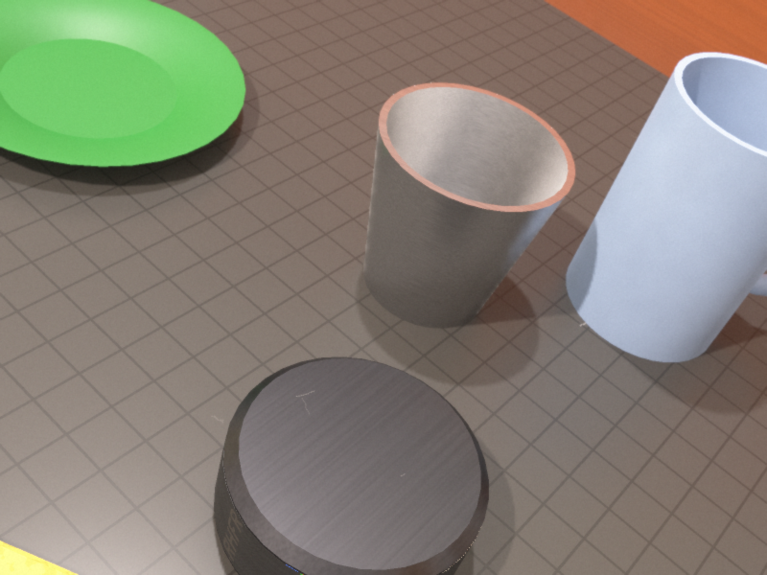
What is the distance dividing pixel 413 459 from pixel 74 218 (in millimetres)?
181

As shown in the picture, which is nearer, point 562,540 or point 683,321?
point 562,540

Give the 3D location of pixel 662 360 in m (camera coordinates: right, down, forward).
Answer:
(0.122, 0.032, 0.399)

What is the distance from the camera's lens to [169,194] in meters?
0.398

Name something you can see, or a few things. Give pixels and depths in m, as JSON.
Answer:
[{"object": "plate", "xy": [111, 81], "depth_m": 0.437}]

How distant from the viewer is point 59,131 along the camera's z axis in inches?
15.86

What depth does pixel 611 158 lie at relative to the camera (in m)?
0.504

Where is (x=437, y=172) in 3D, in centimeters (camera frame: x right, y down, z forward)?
(2.3, -4.9, 39.3)

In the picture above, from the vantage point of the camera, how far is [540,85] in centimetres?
54.1

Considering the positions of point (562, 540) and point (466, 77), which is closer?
point (562, 540)

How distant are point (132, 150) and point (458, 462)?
0.202m

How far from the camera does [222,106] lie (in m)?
0.429

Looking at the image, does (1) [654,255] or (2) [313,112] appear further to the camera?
(2) [313,112]

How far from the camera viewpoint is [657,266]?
36.8 cm

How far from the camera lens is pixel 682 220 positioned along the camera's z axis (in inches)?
13.83

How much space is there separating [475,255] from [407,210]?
0.100ft

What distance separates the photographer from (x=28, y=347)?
1.065ft

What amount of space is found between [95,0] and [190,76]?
0.070 meters
